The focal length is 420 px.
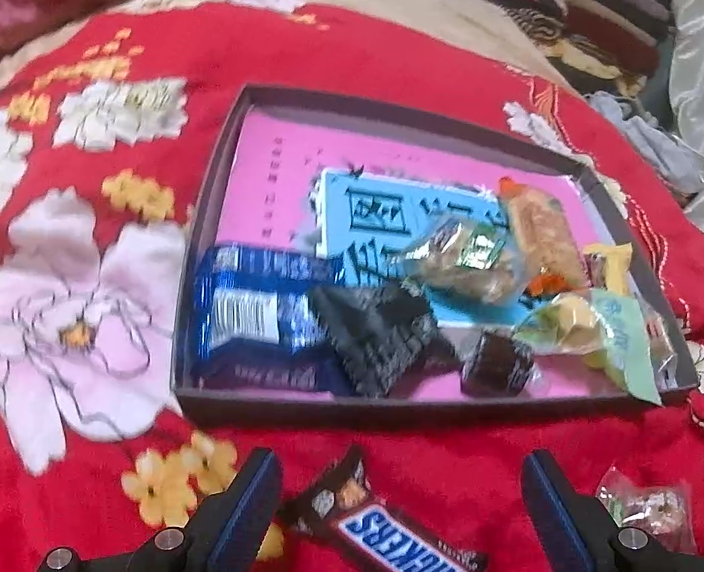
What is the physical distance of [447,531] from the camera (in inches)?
5.67

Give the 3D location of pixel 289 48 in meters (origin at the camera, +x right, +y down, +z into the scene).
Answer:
(-0.072, -0.251, 0.384)

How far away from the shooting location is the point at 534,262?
0.24 metres

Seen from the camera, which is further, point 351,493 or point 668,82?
point 668,82

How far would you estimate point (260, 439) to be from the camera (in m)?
0.14

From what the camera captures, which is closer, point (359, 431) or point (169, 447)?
point (169, 447)

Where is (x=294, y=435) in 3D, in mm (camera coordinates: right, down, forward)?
(-23, 55, 148)

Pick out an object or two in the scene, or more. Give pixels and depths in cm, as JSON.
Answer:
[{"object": "blue packet", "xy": [260, 306], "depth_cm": 16.2}, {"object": "shallow dark box", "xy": [213, 168], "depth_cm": 20.7}, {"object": "pale green packet", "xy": [626, 343], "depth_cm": 19.3}]

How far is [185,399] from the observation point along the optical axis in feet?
0.43

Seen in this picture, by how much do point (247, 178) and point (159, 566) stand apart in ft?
0.70

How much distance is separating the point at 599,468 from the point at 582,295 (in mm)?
99

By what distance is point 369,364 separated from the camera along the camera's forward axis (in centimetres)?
15.6

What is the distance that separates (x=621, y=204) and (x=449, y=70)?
10.25 inches

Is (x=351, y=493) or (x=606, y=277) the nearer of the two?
(x=351, y=493)

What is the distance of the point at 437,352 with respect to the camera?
0.18 meters

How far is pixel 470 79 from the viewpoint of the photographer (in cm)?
46.3

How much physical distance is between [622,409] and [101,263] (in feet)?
0.95

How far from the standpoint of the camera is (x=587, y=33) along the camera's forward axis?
1279 millimetres
